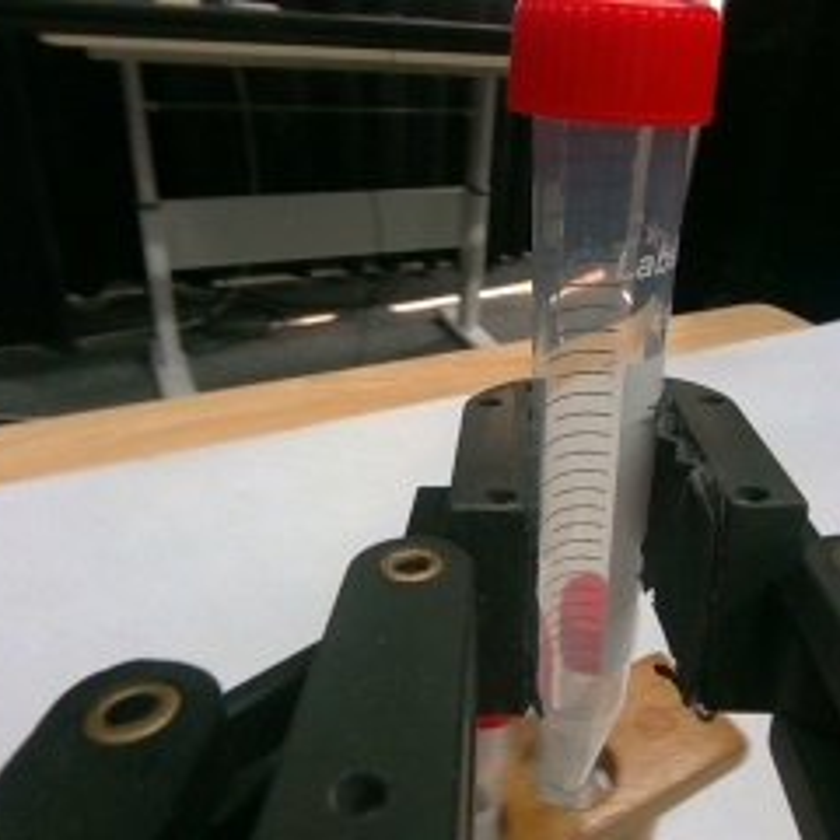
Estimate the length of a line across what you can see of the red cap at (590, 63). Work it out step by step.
Real span ~ 1.9 cm
Edge pixels: (512, 63), (715, 63)
Span in pixels = 715 - 512 = 203 px
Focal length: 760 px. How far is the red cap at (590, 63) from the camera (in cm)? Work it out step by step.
Depth = focal length * real span / span in pixels = 760 * 1.9 / 203 = 7.1 cm
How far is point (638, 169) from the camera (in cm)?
7.1
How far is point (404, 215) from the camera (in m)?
1.861
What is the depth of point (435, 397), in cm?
53.3
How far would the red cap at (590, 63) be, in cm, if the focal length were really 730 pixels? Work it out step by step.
Depth = focal length * real span / span in pixels = 730 * 1.9 / 203 = 6.8 cm
